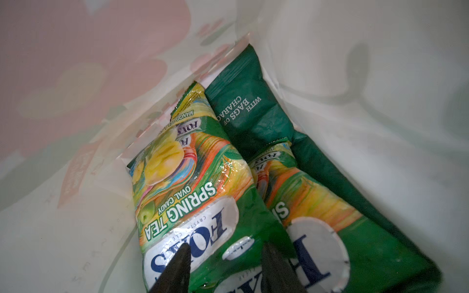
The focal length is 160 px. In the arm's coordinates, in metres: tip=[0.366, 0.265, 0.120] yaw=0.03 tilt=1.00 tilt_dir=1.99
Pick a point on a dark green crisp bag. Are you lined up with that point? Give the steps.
Dark green crisp bag: at (240, 80)
Where the gripper would land if it went straight down: (232, 250)
Error right in the image ≈ 0.008 m
Error up in the image ≈ 0.141 m
Image right, in the arm's axes = (cos(yaw), sin(yaw)) = (cos(0.03), sin(0.03)) = (1.000, 0.030)
Image up, in the arm's axes = (-sin(yaw), cos(yaw)) = (-0.030, 1.000)
Move = error right × image right + error up × image up = 0.008 × (1.000, 0.030) + 0.141 × (-0.030, 1.000) = (0.004, 0.141) m
Goal = tip + move = (0.366, 0.265) + (0.004, 0.141) = (0.370, 0.406) m
Length of the move = √(0.004² + 0.141²) = 0.141 m
Lined up (within 0.02 m)? 0.141 ≥ 0.02, so no
